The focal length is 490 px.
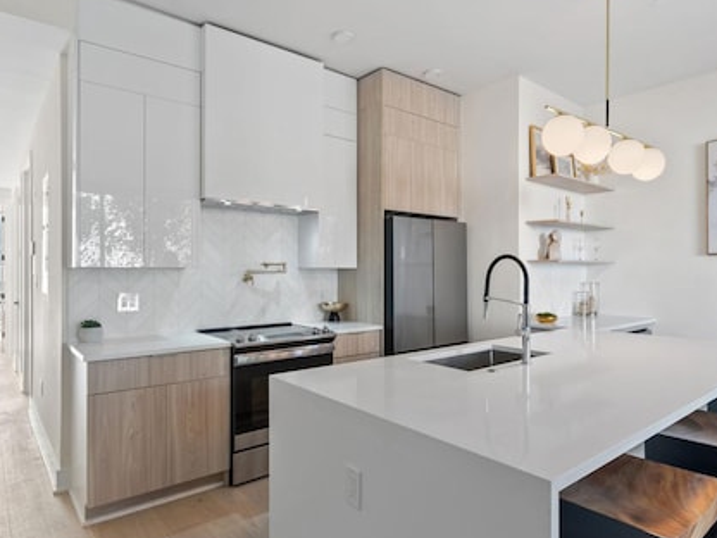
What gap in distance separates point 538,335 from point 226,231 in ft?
7.20

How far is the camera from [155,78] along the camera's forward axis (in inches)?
115

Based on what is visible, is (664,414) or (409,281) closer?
(664,414)

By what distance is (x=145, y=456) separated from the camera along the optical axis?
2611 mm

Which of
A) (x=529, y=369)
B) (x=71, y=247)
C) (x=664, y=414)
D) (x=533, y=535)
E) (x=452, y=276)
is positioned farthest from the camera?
(x=452, y=276)

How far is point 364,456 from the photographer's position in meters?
1.39

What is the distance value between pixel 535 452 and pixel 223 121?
8.99 feet

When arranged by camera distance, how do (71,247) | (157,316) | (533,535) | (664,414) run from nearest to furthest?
(533,535), (664,414), (71,247), (157,316)

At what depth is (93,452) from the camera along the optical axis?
8.08 ft

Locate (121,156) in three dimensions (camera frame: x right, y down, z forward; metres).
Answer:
(-1.31, -0.63, 2.80)

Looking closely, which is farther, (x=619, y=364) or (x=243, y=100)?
(x=243, y=100)

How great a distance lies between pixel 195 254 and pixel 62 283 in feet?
2.38

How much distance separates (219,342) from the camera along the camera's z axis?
2878mm

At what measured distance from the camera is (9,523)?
2540 millimetres

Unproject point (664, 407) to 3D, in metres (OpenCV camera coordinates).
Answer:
(0.89, 0.40, 1.36)

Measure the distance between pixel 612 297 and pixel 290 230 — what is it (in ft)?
9.81

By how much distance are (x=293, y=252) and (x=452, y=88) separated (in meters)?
1.93

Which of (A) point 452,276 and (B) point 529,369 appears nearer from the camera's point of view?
(B) point 529,369

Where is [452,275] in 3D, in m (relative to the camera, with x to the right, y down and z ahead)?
(0.79, 0.05, 4.03)

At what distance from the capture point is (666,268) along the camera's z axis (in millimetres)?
4016

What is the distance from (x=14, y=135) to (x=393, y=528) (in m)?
5.10

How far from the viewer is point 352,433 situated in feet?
4.72

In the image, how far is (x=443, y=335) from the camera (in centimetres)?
394
